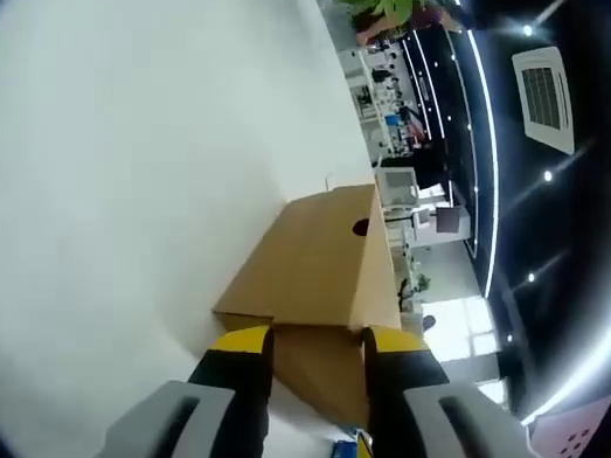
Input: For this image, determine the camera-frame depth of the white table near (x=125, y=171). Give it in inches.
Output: 4.0 in.
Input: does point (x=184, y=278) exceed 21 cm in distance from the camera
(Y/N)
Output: N.
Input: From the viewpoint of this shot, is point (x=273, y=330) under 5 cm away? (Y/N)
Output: N.
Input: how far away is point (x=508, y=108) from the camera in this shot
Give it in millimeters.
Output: 2199 mm.
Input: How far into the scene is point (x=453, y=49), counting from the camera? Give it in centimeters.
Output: 315.1 cm.
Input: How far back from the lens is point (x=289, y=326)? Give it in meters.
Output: 0.114 m.
